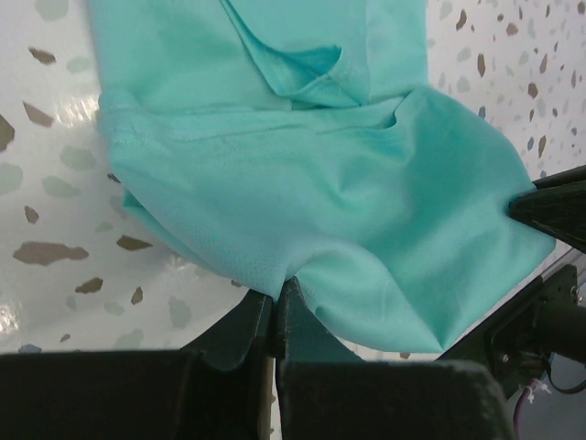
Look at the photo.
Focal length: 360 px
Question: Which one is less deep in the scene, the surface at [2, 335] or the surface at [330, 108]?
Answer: surface at [2, 335]

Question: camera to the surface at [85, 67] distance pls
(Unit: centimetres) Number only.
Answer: 17.8

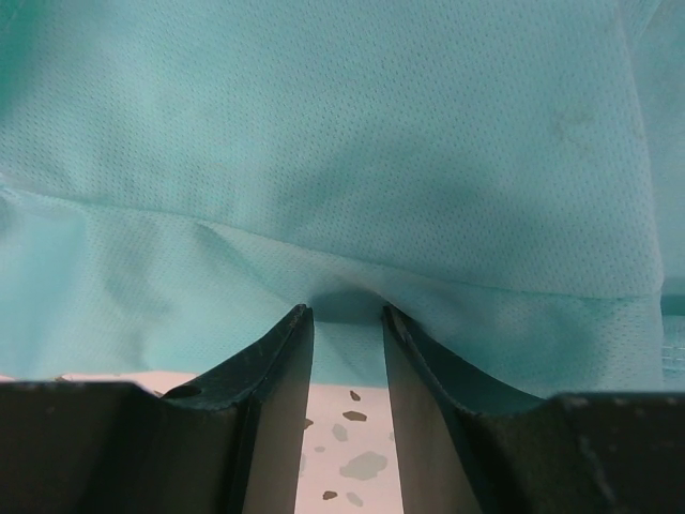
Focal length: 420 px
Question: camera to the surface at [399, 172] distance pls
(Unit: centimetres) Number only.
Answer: 13.0

